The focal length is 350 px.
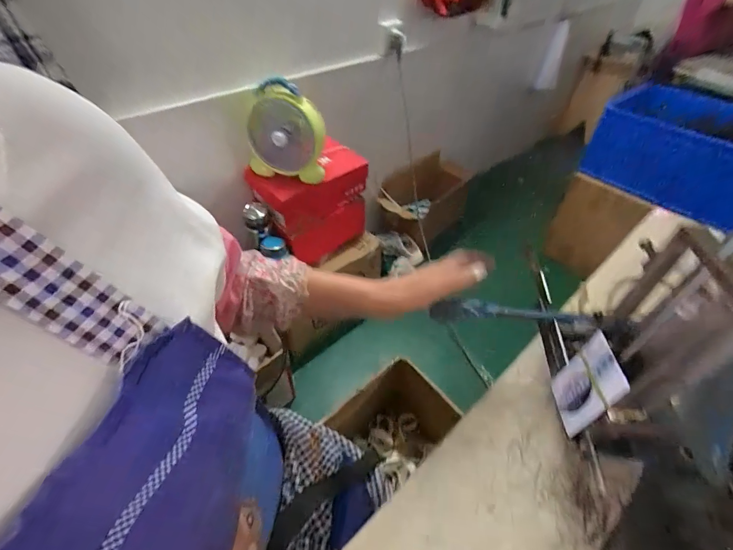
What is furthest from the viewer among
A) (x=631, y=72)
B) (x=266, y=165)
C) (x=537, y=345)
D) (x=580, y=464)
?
(x=631, y=72)

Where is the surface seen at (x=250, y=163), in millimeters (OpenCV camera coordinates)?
(-337, -324, 1022)

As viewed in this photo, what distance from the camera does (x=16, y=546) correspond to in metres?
0.130

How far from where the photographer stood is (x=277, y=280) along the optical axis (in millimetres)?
390

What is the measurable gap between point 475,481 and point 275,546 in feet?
0.669

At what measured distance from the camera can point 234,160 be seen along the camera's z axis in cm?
101.0

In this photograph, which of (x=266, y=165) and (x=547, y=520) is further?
(x=266, y=165)

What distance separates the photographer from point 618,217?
1.238 m

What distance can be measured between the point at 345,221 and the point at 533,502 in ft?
2.870

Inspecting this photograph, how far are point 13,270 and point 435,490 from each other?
0.373 m

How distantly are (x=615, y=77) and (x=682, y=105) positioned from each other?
1.029 metres

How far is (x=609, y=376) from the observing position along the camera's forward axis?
0.917 feet

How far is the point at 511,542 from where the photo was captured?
12.84 inches

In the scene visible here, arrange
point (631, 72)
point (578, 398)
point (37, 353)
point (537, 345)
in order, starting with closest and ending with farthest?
point (37, 353) < point (578, 398) < point (537, 345) < point (631, 72)

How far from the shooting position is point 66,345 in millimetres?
149

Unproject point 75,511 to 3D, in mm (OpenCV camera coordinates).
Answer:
(-120, 97, 145)

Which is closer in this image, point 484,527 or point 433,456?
point 484,527

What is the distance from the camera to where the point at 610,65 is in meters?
1.783

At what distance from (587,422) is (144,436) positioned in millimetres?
327

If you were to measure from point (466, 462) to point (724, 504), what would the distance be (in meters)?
0.213

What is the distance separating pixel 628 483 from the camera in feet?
1.147

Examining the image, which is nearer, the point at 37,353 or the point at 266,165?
the point at 37,353

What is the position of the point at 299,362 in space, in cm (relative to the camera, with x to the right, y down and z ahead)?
(-24.0, 31.1, 125.3)
